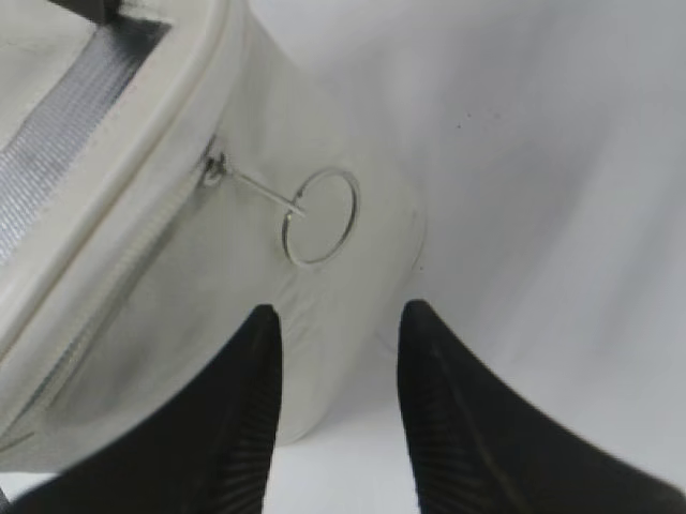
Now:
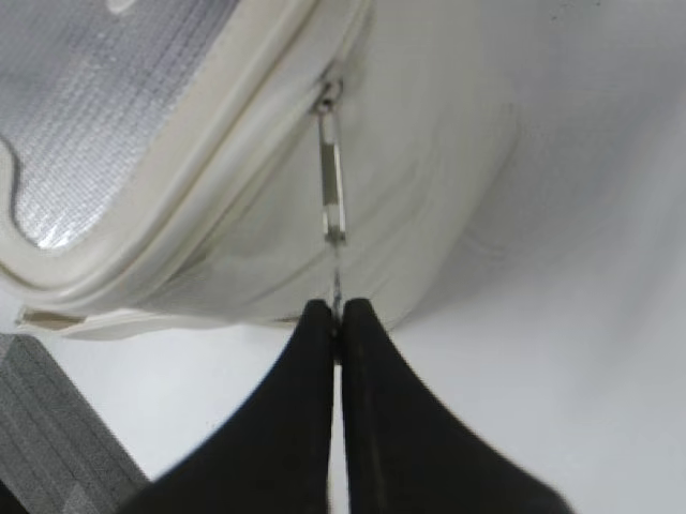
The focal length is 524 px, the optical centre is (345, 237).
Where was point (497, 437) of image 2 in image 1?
out of view
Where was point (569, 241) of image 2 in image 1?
hidden
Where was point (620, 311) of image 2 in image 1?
hidden
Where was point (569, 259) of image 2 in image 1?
hidden
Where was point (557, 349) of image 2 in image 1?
hidden
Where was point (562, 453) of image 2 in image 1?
out of view
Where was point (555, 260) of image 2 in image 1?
hidden
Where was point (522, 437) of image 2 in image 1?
out of view
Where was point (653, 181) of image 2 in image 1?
[542, 308]
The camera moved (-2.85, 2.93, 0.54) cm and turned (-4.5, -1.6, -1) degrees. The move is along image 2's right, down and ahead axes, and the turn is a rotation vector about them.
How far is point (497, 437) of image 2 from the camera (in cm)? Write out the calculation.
Match in image 1: out of view, so can't triangulate
Estimated depth ≈ 18.0 cm
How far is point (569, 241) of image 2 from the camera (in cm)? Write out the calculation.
Match in image 1: hidden, so can't triangulate
Estimated depth ≈ 17.9 cm
